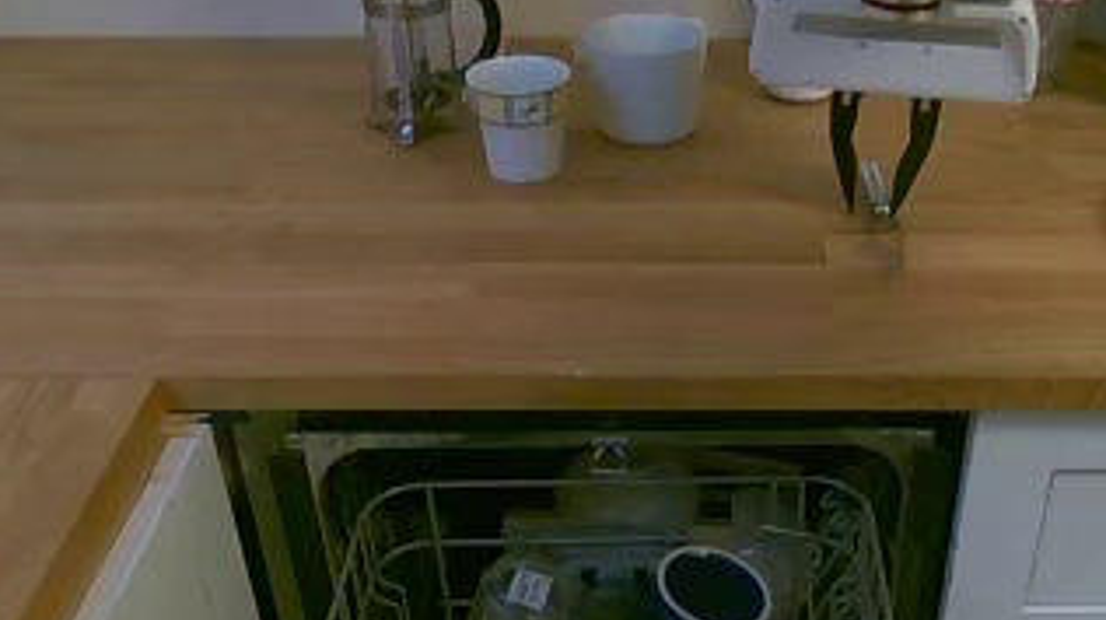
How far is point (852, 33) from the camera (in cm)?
95.4
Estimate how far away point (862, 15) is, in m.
0.945
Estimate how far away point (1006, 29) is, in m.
0.930
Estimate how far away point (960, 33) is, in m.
0.941
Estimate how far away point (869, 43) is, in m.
0.954
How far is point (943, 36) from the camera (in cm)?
94.4
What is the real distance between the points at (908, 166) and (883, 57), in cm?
8.7
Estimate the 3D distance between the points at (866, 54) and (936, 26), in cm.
5.0
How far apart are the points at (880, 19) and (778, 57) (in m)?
0.074
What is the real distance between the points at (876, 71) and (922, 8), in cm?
5.6
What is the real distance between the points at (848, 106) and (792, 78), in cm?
4.6
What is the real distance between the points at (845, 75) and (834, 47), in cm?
2.1
